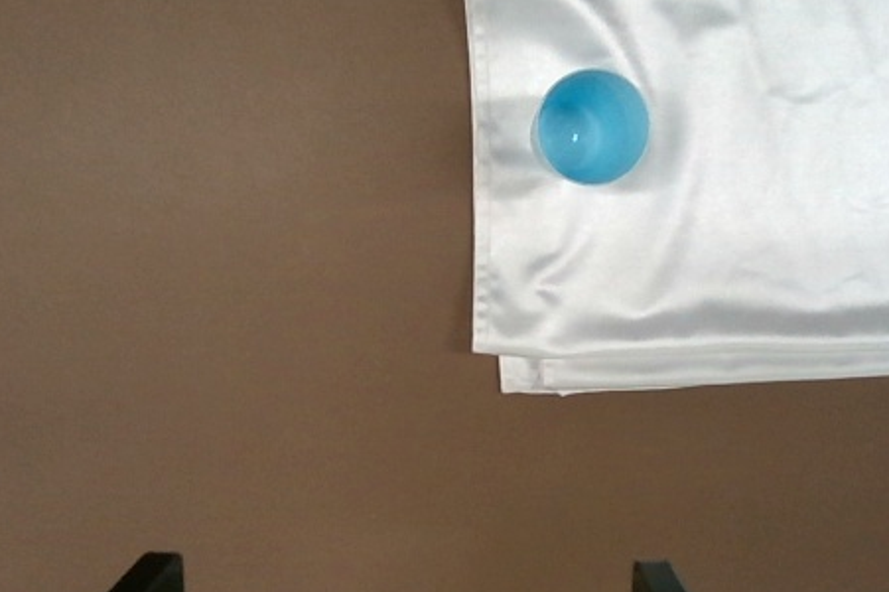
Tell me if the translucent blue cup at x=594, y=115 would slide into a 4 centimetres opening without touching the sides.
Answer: no
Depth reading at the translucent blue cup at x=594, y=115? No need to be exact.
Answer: Approximately 49 centimetres.
